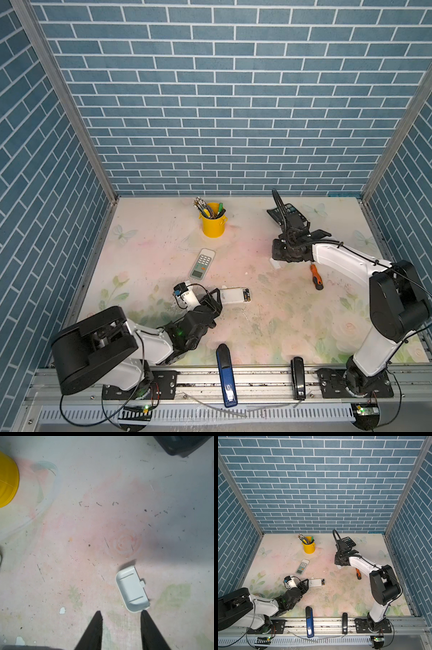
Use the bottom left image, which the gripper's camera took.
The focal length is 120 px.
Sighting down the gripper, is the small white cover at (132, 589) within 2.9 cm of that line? No.
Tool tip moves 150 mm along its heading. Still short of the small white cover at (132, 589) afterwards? No.
